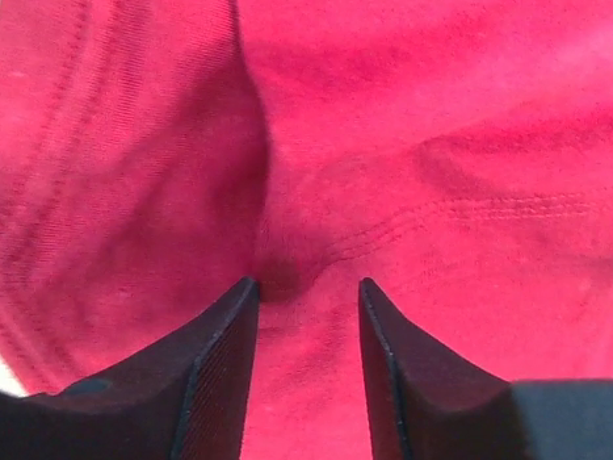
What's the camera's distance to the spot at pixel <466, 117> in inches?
6.4

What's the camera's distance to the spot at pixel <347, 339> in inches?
7.3

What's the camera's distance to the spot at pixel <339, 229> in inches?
6.5

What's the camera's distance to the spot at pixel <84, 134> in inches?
5.3

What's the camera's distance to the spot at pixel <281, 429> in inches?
7.5

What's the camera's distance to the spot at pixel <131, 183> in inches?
5.6

